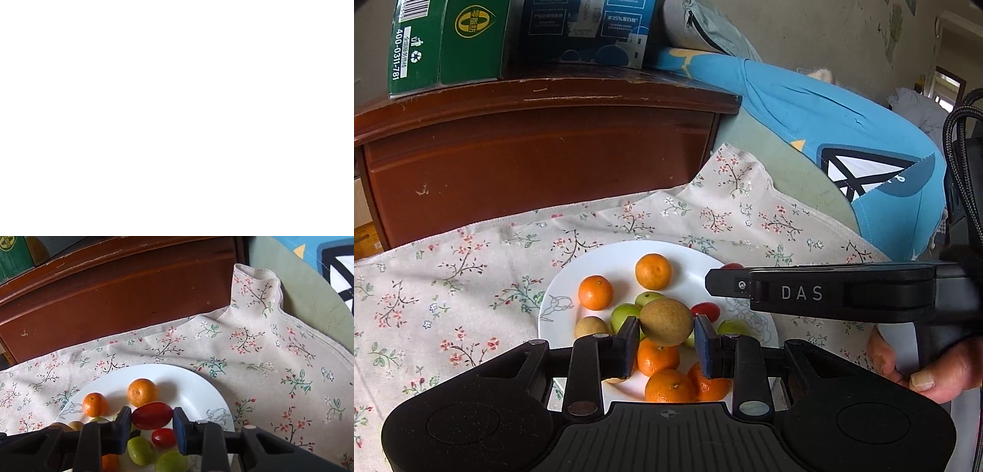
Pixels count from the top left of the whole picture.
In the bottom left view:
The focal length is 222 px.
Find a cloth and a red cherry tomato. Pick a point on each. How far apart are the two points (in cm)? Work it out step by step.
Cloth: at (288, 373), depth ≈ 22.7 cm
Red cherry tomato: at (152, 415), depth ≈ 13.6 cm
Gap in the image plane ≈ 16.3 cm
Depth gap = 22.7 - 13.6 = 9.1 cm
Total distance = √(gap in the image plane² + depth gap²) = √(16.3² + 9.1²) = 18.7 cm
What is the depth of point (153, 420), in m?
0.135
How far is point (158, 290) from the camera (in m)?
0.314
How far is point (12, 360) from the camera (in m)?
0.390
